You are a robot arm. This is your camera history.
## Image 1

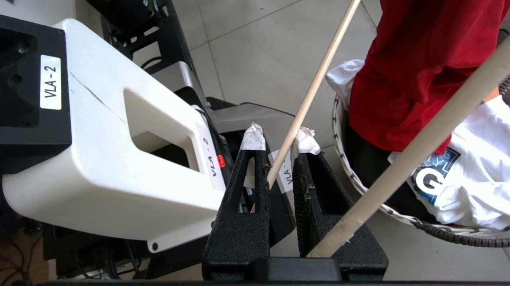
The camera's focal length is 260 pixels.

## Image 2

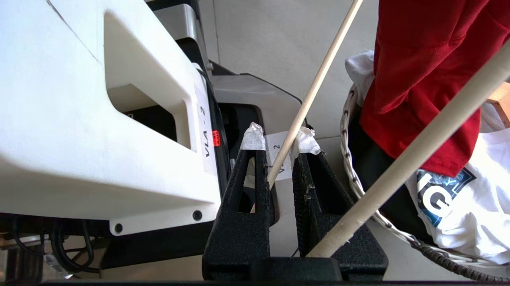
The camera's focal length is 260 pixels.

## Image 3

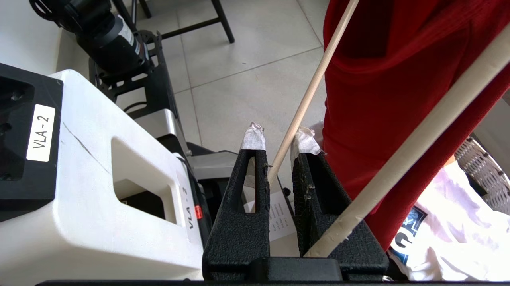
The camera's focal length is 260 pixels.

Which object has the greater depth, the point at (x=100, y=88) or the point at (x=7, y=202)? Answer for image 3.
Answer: the point at (x=100, y=88)
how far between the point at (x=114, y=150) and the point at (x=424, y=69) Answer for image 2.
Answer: 12.4 inches
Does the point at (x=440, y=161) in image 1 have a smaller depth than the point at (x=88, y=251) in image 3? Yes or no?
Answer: no
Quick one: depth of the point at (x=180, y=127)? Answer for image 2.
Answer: 11.8 inches
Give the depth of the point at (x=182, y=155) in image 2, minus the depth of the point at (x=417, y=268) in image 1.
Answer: -19.2 inches
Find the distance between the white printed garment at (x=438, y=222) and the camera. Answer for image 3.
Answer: 17.8 inches
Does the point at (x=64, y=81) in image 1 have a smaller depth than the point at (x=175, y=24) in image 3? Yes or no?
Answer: yes
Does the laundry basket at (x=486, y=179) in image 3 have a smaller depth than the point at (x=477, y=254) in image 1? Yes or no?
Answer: yes
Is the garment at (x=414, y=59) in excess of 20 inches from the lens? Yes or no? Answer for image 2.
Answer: no
